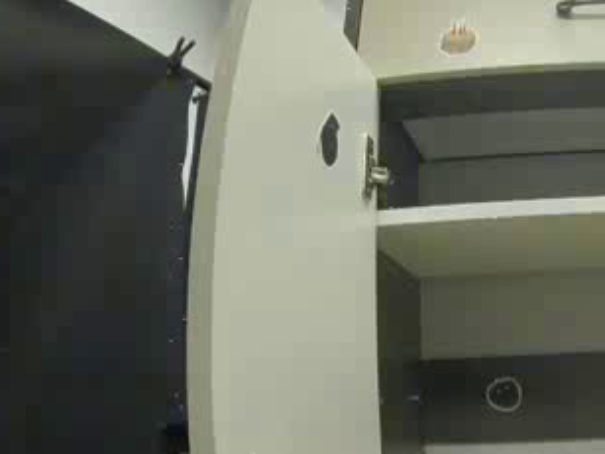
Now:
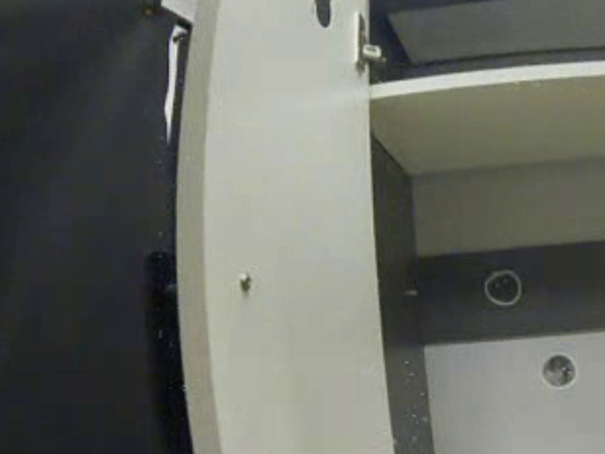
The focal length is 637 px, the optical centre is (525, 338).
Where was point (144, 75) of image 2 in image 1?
[163, 140]
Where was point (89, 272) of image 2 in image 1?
[101, 339]
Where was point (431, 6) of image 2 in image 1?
[442, 115]
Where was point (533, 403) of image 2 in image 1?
out of view
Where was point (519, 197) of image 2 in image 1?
[523, 305]
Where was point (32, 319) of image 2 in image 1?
[44, 385]
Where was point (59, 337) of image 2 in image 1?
[70, 402]
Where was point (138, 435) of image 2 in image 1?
out of view
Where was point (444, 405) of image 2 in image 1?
out of view
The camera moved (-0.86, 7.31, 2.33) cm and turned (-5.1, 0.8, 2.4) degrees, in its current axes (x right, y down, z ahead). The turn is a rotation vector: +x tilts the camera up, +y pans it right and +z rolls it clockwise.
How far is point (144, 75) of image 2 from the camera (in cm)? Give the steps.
In image 1: (163, 140)
Lens distortion: too large to triangulate
Estimated depth: about 91.8 cm
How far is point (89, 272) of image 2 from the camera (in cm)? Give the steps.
In image 1: (101, 339)
Lens distortion: too large to triangulate
Estimated depth: about 81.8 cm
